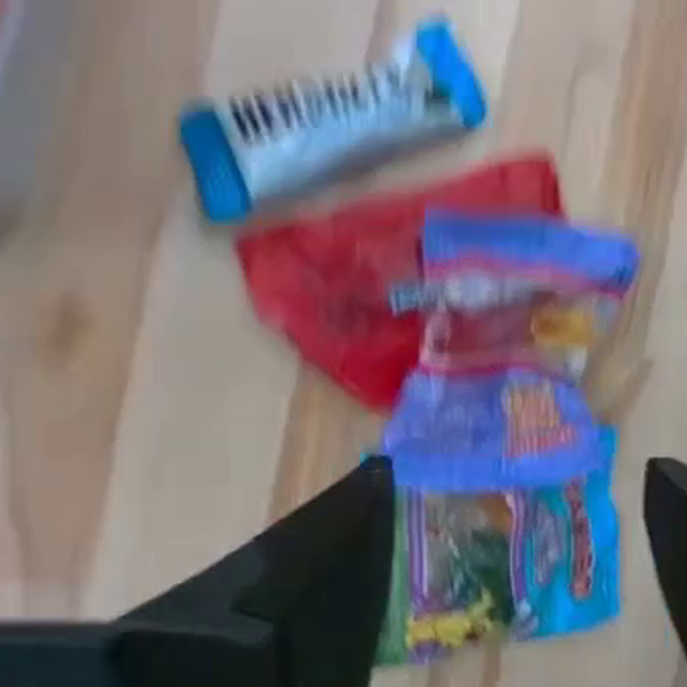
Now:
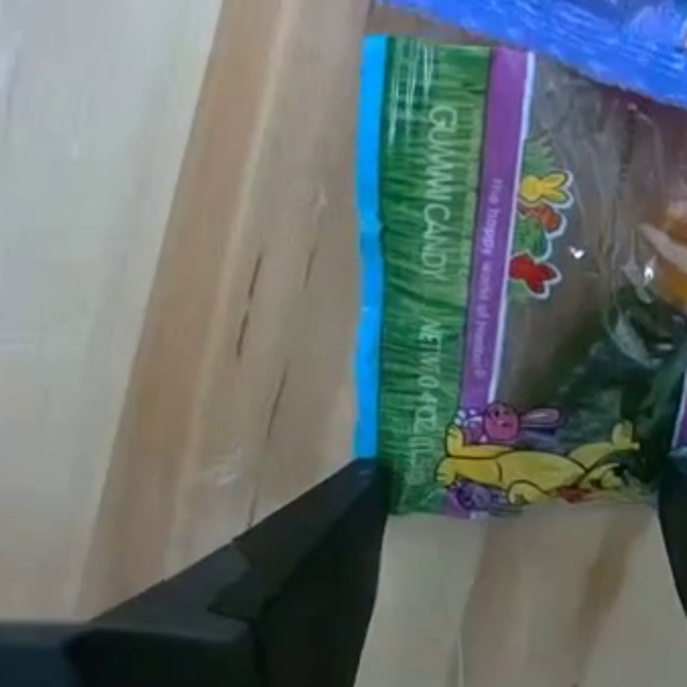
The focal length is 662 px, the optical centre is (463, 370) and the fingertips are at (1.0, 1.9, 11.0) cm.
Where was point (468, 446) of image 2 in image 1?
[416, 621]
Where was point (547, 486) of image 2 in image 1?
[458, 635]
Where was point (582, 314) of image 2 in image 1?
[458, 544]
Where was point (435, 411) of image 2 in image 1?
[398, 609]
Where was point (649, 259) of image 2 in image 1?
[481, 524]
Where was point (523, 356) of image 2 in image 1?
[436, 578]
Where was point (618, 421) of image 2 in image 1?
[485, 592]
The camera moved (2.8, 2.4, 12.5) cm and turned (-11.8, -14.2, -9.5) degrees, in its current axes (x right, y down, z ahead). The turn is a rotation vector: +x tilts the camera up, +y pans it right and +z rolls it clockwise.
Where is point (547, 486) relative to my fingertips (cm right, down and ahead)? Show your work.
Match in image 1: (458, 635)
Lens distortion: too large to triangulate
Estimated depth ≈ 10.3 cm
Right of the camera = (x − centre x) × depth ÷ focal length = (547 − 463) × 10.3 ÷ 662 = 1.3 cm
Down from the camera = (y − centre y) × depth ÷ focal length = (486 − 370) × 10.3 ÷ 662 = 1.8 cm
From the fingertips = (right, down, depth) − fingertips = (1.3, 1.8, 10.3) − (1.0, 1.9, 11.0) = (0.3, -0.1, -0.7) cm
Would the fingertips close on that exact spot? yes
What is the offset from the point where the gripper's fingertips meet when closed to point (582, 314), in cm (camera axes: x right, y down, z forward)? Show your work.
Match in image 1: (458, 544)
Lens distortion: small
Corrected for the turn = (458, 544) rotated by (11.8, 14.2, 9.5) degrees = (605, 417)
Disparity in y = 417 − 314 = 103 px
Pixels from centre = 417 − 370 = 47 px
Depth = (focal length × move down − pixels from centre × move ahead) ÷ disparity = (662 × 2.4 − 47 × 12.5) ÷ 103 = (1588.8 − 587.5) ÷ 103 = 1001.3 ÷ 103 = 9.7 cm
Right of the camera = (x − centre x) × depth ÷ focal length = (582 − 463) × 9.7 ÷ 662 = 1.7 cm
Down from the camera = (y − centre y) × depth ÷ focal length = (314 − 370) × 9.7 ÷ 662 = -0.8 cm
From the fingertips = (right, down, depth) − fingertips = (1.7, -0.8, 9.7) − (1.0, 1.9, 11.0) = (0.7, -2.7, -1.3) cm
Would the fingertips close on that exact spot? no
